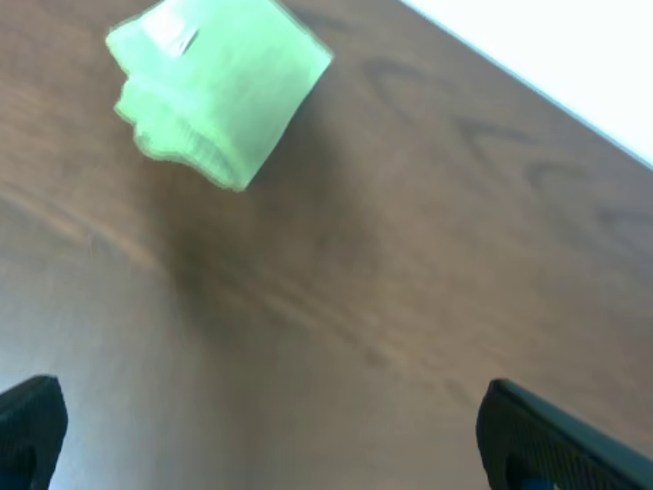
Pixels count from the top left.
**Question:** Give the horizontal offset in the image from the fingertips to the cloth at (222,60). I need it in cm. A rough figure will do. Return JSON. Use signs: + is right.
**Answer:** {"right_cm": -3}

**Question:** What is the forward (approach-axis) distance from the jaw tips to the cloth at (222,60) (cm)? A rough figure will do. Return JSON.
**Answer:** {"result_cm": 27}

